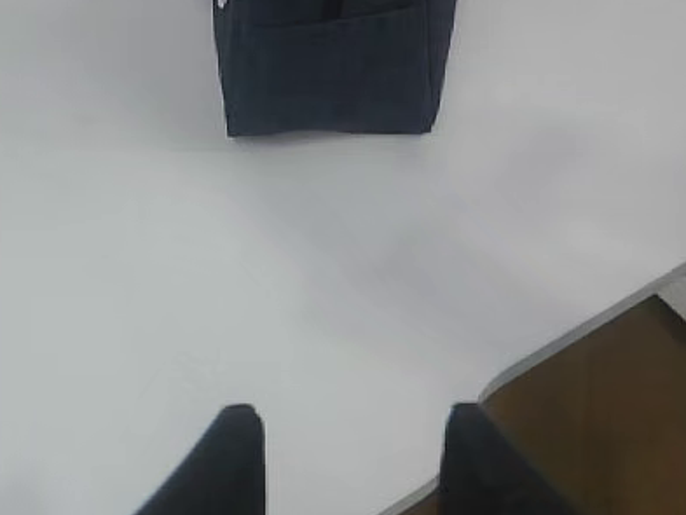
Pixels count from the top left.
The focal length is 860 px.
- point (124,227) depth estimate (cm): 47.9
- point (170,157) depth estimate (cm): 51.2
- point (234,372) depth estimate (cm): 42.3
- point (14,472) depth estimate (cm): 39.2
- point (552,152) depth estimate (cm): 51.3
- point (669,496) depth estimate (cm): 114.8
